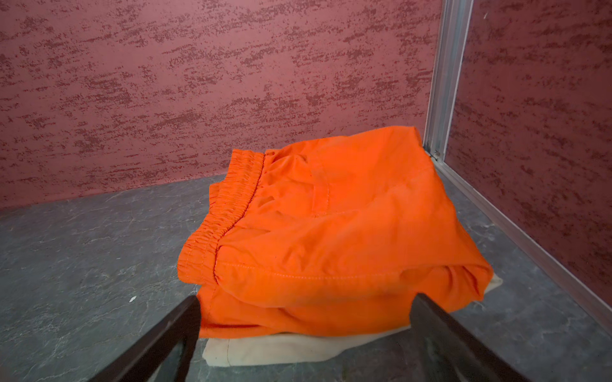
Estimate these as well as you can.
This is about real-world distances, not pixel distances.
Euclidean the point at <503, 67>–the point at <313, 81>: 0.288 metres
Euclidean distance the point at <338, 331> to the point at <207, 143>: 0.444 metres
the point at <313, 81> or the point at <207, 143> in front: the point at <313, 81>
